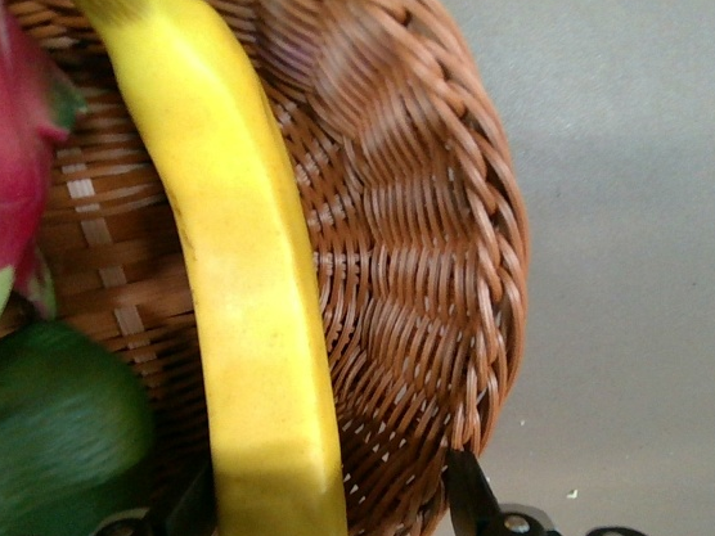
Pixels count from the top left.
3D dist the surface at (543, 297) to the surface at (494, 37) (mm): 108
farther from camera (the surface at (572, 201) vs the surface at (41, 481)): surface at (572, 201)
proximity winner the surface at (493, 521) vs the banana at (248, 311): surface at (493, 521)
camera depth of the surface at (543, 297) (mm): 216
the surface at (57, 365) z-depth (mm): 144
